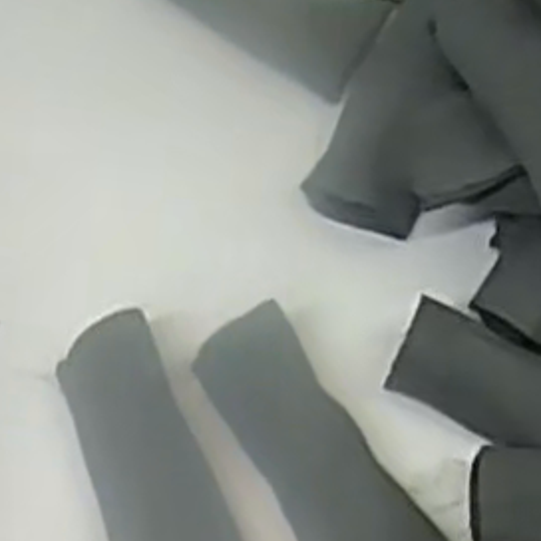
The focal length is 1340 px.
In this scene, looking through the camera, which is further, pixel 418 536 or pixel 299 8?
pixel 299 8

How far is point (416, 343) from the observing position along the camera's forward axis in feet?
1.331

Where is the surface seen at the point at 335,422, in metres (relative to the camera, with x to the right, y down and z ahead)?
(0.020, 0.046, 0.406)

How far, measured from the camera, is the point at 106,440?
41.2 centimetres

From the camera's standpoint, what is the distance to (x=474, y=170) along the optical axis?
0.411 metres

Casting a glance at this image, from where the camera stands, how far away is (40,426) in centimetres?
42.1

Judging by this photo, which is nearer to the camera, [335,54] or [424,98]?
[424,98]

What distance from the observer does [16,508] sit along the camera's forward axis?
410mm

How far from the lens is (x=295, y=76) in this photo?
49.3 centimetres

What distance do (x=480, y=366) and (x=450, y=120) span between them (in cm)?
7.8

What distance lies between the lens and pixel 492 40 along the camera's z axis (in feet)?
1.401

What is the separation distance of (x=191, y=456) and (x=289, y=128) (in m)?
0.134

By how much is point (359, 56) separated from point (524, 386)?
0.144 m

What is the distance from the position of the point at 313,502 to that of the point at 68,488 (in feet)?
0.252

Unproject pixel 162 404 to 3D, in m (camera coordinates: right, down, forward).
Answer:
(-0.034, 0.042, 0.415)

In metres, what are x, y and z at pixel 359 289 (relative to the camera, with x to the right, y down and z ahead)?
(0.029, 0.006, 0.441)

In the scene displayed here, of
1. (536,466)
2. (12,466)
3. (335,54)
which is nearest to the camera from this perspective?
(536,466)

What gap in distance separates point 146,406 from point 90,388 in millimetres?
19

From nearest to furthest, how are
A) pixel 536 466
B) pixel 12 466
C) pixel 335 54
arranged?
pixel 536 466, pixel 12 466, pixel 335 54

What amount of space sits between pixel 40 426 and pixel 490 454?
14.1 centimetres

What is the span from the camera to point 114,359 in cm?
42.1

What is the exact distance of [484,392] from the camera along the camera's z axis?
407 millimetres
